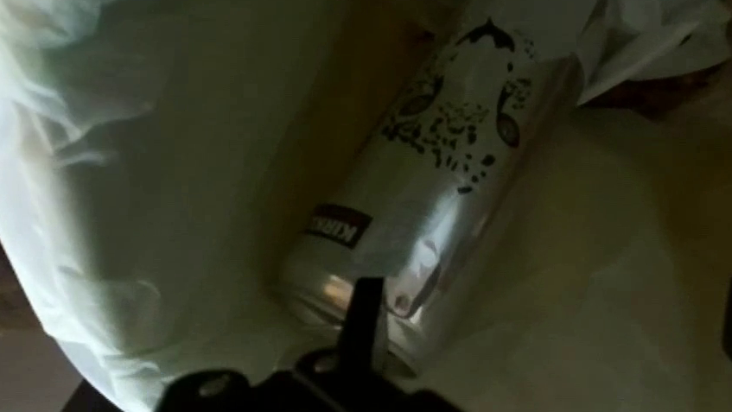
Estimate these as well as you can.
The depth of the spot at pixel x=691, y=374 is 20.0 cm.
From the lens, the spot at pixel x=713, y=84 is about 26.3 cm away.
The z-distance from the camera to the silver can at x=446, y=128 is 19.3 cm.
